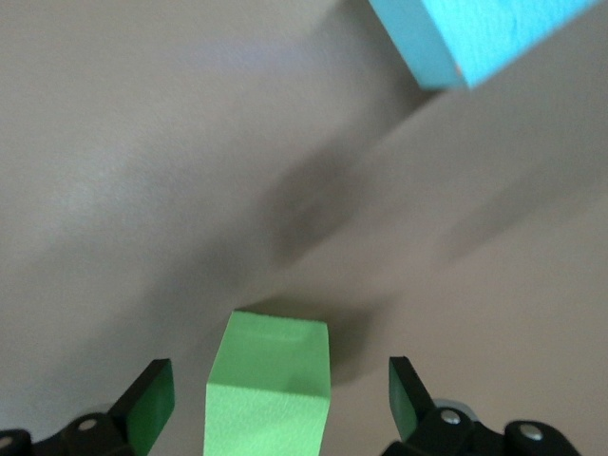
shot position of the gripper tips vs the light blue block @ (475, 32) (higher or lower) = Lower.
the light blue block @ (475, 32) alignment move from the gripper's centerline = Right by 6 cm, up by 13 cm.
